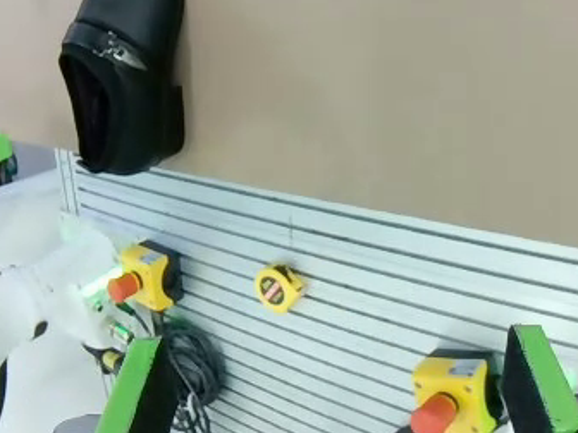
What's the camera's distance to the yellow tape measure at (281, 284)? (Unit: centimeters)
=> Maybe 75.0cm.
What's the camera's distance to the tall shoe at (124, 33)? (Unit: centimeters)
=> Maybe 51.5cm.
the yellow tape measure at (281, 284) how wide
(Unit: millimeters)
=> About 57mm.
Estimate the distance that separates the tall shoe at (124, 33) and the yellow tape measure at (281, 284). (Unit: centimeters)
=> I'd say 37.0cm.
